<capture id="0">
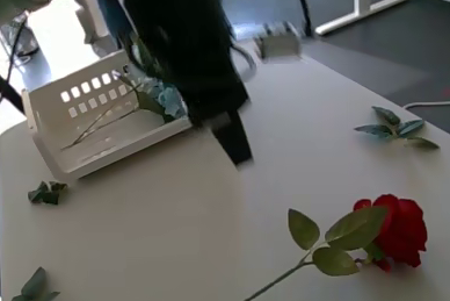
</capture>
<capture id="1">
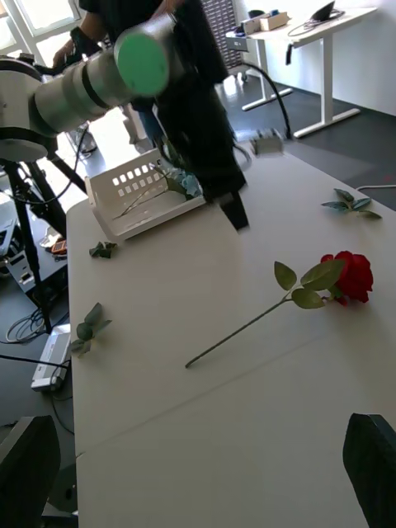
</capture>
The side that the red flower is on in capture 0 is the right.
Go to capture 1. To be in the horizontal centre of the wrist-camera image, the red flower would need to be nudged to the left.
